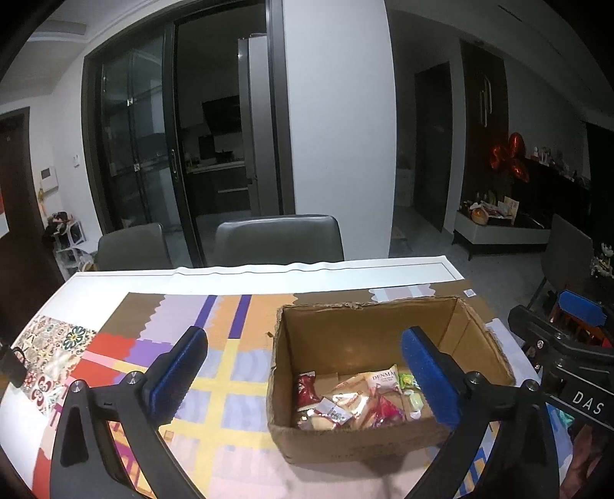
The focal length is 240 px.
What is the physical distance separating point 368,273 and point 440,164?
260.5 centimetres

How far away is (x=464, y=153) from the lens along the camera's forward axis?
178.4 centimetres

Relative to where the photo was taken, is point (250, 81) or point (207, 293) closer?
point (207, 293)

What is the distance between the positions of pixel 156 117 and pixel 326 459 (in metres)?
1.777

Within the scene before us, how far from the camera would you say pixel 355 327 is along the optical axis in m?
0.274

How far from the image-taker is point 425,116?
245.7 centimetres

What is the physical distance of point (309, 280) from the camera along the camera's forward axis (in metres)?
0.574

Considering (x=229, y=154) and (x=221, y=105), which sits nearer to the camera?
(x=221, y=105)

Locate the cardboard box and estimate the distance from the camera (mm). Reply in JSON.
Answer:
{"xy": [338, 441], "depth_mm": 147}

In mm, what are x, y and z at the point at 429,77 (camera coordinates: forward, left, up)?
(1999, -1600, 2343)

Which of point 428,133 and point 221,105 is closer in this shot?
point 428,133

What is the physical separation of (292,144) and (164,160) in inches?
34.39

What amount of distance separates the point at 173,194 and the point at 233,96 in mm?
2213

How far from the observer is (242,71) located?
1.119m

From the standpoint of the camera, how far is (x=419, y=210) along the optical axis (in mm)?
3087

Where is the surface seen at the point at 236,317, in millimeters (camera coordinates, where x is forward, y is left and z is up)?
(468, 140, -116)

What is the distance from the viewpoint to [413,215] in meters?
3.035

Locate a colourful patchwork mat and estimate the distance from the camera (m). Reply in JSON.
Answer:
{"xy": [215, 399], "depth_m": 0.299}

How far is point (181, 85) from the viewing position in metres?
2.435
